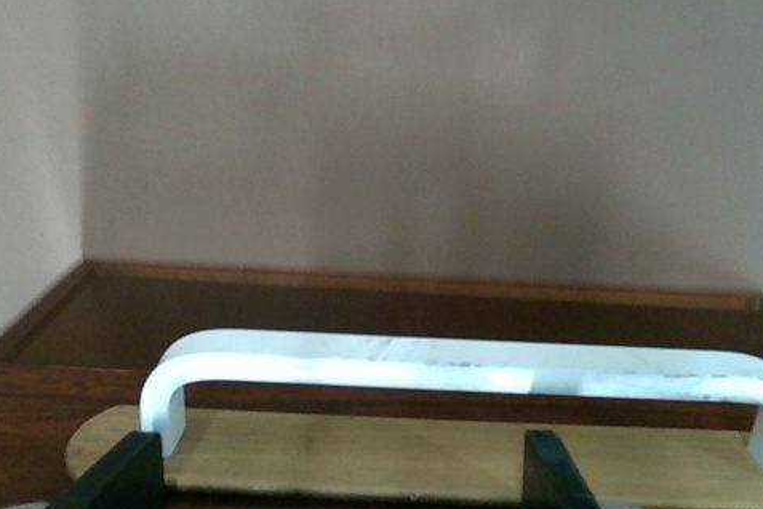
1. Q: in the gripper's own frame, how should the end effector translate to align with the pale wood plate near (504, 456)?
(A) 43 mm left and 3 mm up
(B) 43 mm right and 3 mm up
(B) 43 mm right and 3 mm up
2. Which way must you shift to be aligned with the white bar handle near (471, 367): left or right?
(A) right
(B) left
(A) right
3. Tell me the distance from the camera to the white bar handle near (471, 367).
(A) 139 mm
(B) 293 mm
(A) 139 mm
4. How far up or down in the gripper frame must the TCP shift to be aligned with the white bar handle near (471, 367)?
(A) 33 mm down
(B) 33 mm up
(B) 33 mm up
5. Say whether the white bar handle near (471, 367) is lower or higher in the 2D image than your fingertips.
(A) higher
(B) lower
(A) higher
